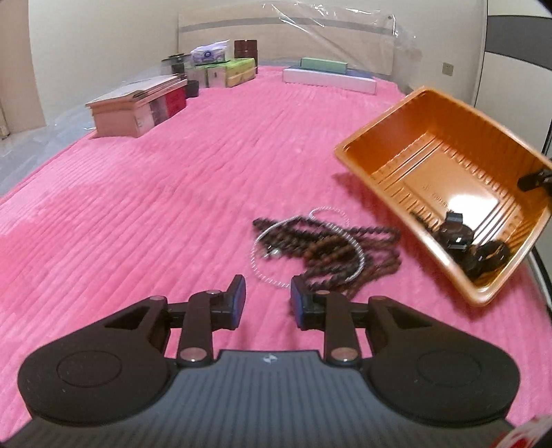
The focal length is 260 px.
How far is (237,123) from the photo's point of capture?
50.8 centimetres

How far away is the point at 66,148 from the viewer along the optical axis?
48.2cm

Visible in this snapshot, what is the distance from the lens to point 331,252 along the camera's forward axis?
0.230 m

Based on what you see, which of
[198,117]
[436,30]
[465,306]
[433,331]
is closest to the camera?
[433,331]

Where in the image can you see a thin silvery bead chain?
[360, 256]

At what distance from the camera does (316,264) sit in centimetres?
22.6

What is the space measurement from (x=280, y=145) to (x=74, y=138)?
575 millimetres

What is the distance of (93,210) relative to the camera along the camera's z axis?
289 millimetres

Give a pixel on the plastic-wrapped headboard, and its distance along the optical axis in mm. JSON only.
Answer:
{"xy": [286, 41], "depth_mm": 1391}

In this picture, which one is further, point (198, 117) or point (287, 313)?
point (198, 117)

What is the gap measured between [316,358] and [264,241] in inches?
7.24

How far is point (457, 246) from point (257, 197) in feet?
0.750

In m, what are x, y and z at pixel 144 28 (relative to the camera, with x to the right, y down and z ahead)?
(-0.813, -1.227, 1.166)

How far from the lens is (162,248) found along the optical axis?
242 mm

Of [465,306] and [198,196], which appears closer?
[465,306]

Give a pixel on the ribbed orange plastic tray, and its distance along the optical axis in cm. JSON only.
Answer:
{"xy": [445, 172], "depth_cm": 29.0}

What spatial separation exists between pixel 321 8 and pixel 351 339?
181.3 cm

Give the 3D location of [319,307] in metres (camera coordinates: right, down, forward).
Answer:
(0.020, 0.035, 0.097)

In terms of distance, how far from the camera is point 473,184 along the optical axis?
261 millimetres

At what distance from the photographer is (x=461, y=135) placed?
27.9 cm
